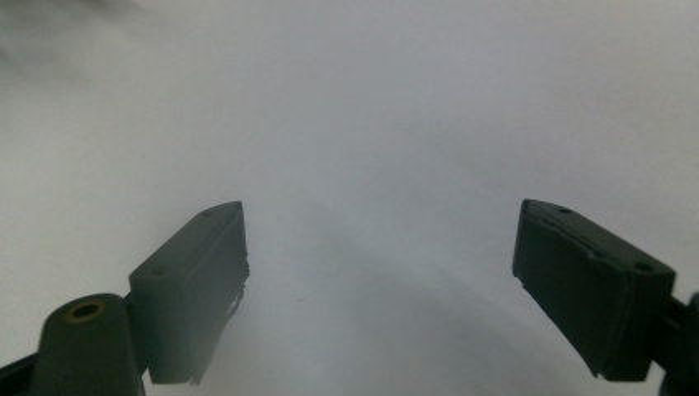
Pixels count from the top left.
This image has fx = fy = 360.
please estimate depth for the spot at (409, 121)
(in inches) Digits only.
6.9
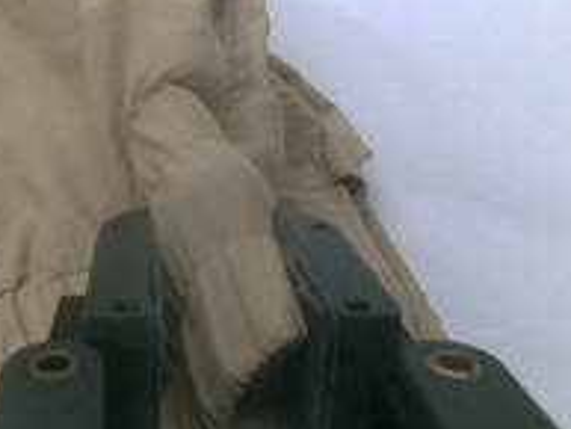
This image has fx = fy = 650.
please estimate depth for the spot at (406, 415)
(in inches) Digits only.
2.8
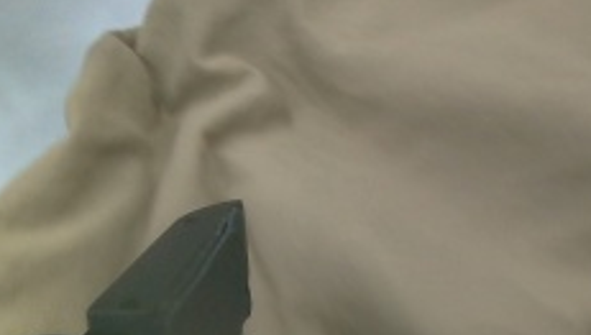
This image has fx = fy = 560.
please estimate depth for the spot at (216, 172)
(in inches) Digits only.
6.6
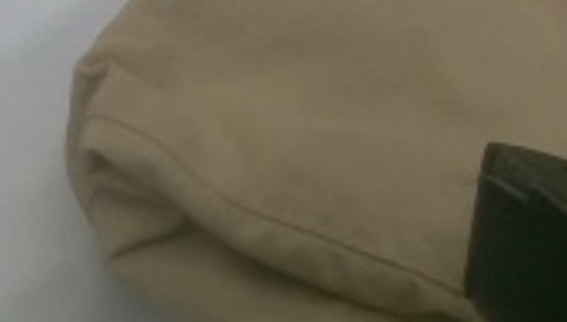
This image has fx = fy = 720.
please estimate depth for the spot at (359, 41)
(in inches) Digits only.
7.1
